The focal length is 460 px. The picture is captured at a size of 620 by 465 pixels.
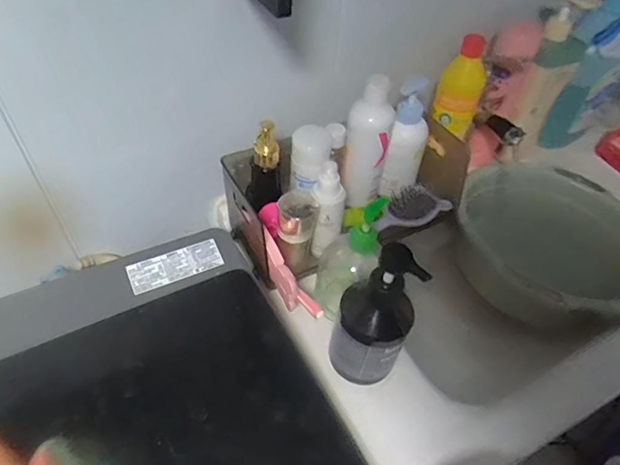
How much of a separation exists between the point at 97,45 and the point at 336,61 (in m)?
0.29

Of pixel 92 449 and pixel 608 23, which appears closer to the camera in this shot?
pixel 92 449

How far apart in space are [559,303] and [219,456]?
0.46 metres

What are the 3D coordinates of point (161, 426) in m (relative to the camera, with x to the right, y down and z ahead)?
(-0.141, 0.184, 0.427)

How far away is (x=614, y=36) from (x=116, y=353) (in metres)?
0.85

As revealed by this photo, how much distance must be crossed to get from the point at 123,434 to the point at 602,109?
0.92 m

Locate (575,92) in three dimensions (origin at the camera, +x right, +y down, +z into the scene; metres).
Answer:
(0.420, -0.221, 0.750)

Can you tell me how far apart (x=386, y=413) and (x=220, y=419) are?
18.3 cm

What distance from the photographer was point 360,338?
0.46m

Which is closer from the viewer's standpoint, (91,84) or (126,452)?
(126,452)

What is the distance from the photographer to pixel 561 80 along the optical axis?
0.74 m

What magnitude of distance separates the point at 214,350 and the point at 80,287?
0.19 m

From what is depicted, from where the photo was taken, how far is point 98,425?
41.6 cm

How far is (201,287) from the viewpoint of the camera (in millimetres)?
491

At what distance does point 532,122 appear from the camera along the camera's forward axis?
31.00 inches

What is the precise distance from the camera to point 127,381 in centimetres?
44.4

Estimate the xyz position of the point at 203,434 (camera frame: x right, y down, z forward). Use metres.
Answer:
(-0.101, 0.190, 0.425)

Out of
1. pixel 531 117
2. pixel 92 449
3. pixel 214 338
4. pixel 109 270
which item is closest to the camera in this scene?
pixel 92 449

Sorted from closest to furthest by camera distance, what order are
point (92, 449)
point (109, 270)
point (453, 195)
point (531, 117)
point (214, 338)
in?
1. point (92, 449)
2. point (214, 338)
3. point (109, 270)
4. point (453, 195)
5. point (531, 117)

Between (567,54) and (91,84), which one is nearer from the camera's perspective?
(91,84)

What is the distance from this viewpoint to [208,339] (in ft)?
1.54

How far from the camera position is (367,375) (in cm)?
50.2

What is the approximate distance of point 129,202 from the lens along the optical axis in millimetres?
635
